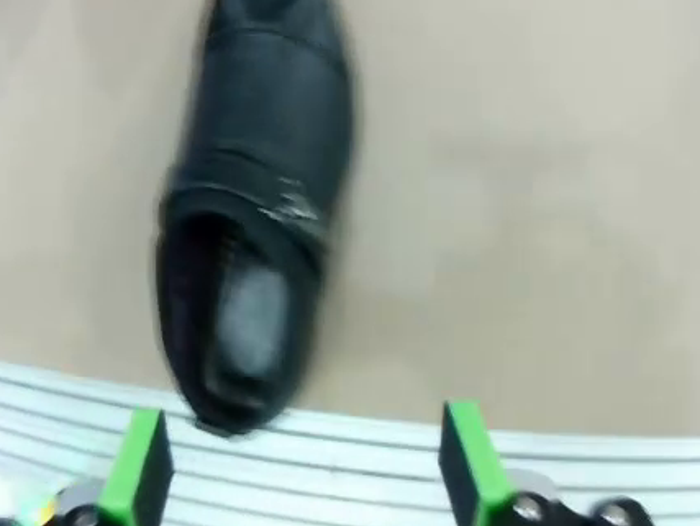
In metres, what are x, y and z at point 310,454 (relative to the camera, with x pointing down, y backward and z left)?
(0.171, -0.513, 0.033)

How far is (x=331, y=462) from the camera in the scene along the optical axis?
1.675 ft

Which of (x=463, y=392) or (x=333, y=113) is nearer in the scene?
(x=333, y=113)

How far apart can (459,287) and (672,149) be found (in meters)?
0.152

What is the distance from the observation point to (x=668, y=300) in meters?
0.322

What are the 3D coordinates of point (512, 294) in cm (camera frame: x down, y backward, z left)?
(1.8, -33.4, -9.3)

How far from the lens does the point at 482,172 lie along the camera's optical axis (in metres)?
0.326

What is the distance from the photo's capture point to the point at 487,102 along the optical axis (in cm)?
32.0

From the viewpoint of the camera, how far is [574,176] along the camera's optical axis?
0.320 metres

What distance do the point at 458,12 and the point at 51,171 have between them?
0.277 m

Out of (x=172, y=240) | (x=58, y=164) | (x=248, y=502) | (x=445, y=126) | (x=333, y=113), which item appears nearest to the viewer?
(x=172, y=240)

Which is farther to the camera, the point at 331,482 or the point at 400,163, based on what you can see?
the point at 331,482

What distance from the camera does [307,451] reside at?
0.512 meters

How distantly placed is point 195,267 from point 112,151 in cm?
14.6

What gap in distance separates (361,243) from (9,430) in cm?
47.4

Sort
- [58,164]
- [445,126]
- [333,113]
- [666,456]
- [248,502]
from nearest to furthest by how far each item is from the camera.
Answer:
[333,113]
[445,126]
[58,164]
[666,456]
[248,502]

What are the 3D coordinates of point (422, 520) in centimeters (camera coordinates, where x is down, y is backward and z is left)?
(23.4, -50.7, -6.9)

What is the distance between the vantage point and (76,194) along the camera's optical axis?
1.178 feet

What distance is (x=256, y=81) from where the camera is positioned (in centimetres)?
28.2

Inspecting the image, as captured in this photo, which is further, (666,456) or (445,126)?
(666,456)

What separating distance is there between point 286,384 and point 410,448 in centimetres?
26.4

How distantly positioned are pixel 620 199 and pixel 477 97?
0.100 m

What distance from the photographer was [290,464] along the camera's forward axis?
0.516 metres
